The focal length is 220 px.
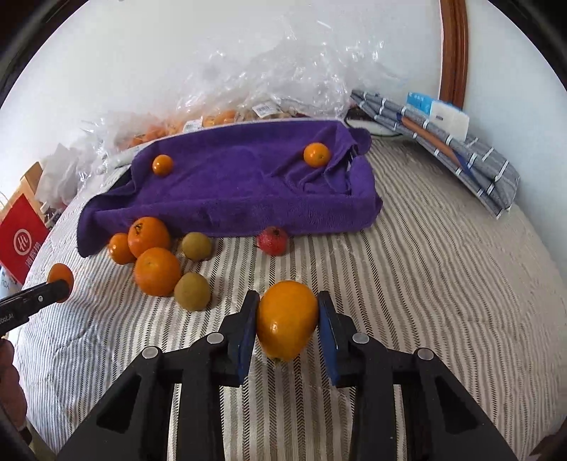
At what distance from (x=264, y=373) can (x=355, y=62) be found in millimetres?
386

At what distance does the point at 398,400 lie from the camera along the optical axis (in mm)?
94

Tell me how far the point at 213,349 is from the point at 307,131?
12.16 inches

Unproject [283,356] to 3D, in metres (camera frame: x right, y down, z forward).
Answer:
(-0.002, 0.056, 0.096)

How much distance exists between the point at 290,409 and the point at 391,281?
0.378 ft

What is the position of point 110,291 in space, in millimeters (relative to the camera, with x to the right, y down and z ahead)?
(-175, 50, 158)

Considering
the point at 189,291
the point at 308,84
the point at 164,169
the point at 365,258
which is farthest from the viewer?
the point at 308,84

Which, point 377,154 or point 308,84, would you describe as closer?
point 377,154

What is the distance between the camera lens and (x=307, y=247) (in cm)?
17.9

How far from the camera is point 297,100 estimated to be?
332 mm

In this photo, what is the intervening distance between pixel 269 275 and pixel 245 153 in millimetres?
201

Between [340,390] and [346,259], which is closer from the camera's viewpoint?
[340,390]

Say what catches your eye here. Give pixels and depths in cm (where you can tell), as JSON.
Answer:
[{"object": "folded checked cloth", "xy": [460, 163], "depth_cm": 21.2}, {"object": "purple towel", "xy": [248, 184], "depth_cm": 23.9}, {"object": "red bag", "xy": [21, 238]}, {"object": "smooth yellow-orange fruit", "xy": [286, 319], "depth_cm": 9.6}]

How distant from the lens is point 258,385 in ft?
0.36

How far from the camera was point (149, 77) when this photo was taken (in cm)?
34.7

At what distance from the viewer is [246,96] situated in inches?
14.96

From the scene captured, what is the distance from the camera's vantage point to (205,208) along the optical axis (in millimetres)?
172

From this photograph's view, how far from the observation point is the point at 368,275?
0.16m
